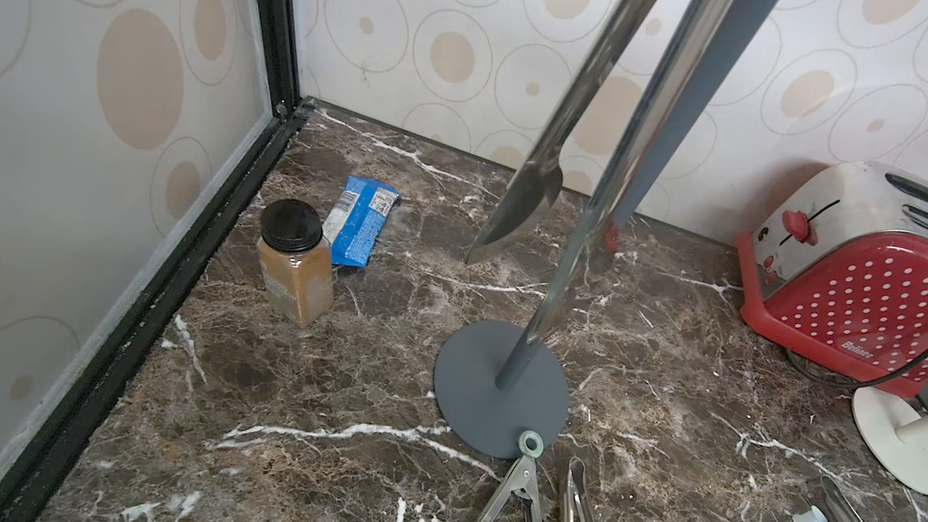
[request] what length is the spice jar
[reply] roughly 10 centimeters
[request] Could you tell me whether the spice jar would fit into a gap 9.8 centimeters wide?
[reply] yes
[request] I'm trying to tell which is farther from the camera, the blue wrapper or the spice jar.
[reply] the blue wrapper
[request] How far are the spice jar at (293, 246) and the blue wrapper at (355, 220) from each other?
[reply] roughly 15 centimeters
